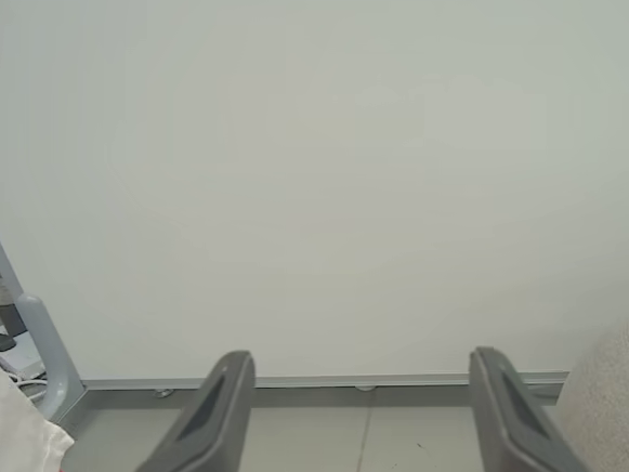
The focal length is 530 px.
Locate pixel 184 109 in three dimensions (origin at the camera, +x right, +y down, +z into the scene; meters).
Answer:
(-0.152, -0.146, 0.673)

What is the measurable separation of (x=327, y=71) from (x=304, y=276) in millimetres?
261

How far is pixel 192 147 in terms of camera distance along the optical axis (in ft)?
2.262

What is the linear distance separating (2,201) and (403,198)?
21.40 inches

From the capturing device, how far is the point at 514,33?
0.578 metres

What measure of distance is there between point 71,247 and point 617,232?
72.9 cm

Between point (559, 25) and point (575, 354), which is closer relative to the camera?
point (559, 25)

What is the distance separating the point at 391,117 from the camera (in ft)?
2.076

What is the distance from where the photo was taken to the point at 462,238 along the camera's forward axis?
26.50 inches

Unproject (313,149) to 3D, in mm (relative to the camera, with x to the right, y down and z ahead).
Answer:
(0, -101, 664)

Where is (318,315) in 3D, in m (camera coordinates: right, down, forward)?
(0.006, 0.115, 0.754)

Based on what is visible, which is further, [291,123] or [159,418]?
[159,418]

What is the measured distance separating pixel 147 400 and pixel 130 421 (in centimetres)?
5.6

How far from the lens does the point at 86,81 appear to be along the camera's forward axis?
67.9 cm

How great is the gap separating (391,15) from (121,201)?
40.9 centimetres

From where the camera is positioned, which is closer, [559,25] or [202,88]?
[559,25]

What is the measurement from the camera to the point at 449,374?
75.3 centimetres

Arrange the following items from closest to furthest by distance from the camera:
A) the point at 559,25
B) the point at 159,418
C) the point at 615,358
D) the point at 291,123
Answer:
1. the point at 615,358
2. the point at 559,25
3. the point at 291,123
4. the point at 159,418

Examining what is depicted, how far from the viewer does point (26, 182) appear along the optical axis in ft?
2.460

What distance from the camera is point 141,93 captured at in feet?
2.209

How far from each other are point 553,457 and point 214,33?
63.1cm

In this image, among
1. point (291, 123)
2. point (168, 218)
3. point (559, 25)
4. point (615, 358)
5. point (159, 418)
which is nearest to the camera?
point (615, 358)

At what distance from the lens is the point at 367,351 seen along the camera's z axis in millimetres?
764
